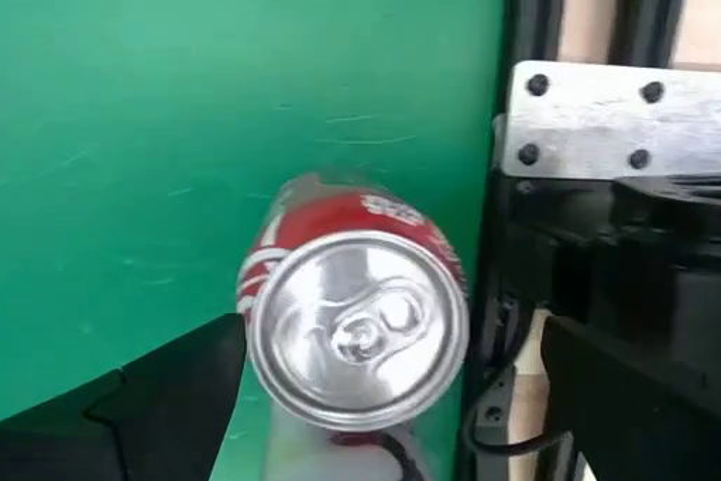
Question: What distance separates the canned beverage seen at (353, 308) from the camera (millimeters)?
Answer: 114 millimeters.

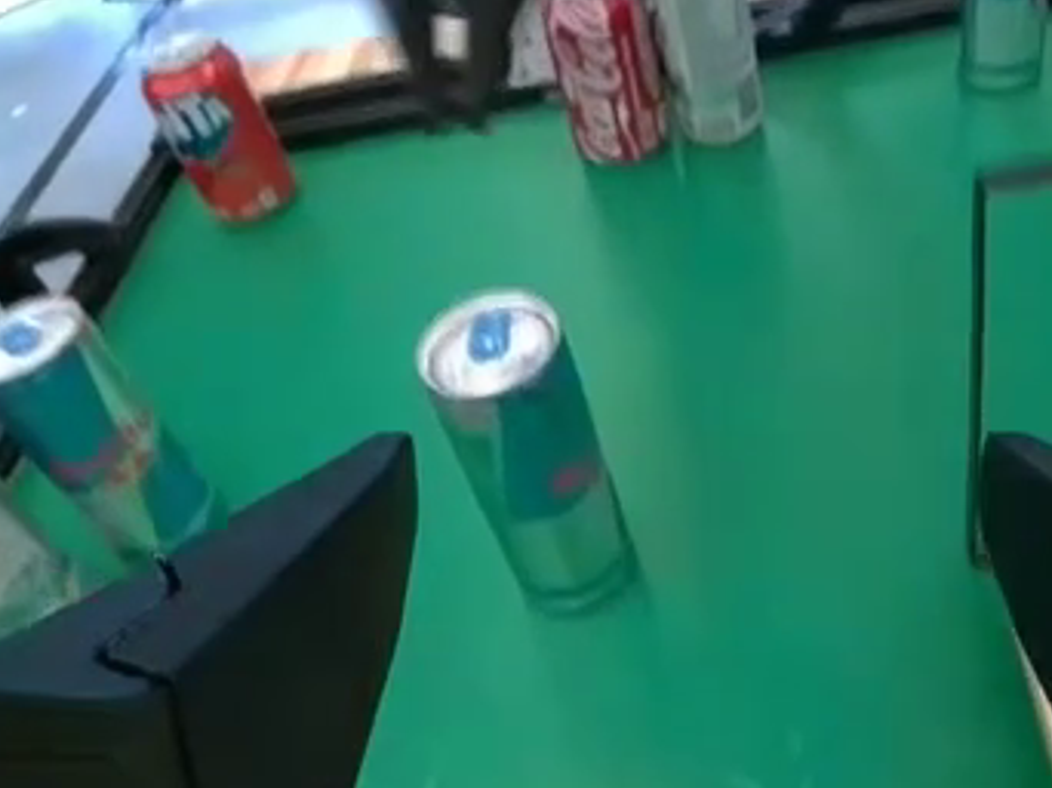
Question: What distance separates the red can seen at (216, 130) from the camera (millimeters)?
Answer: 662 millimeters.

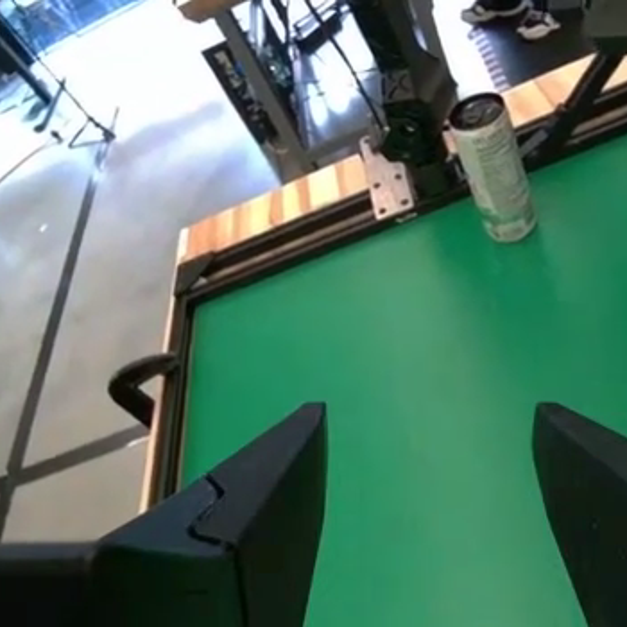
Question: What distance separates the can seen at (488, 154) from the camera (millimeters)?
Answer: 555 millimeters.

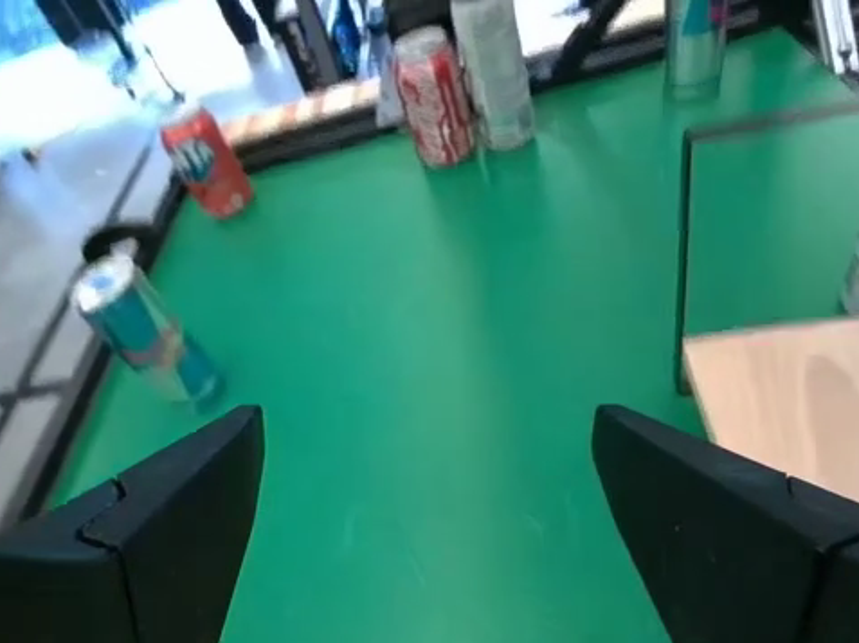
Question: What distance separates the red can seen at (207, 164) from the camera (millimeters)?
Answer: 655 millimeters.

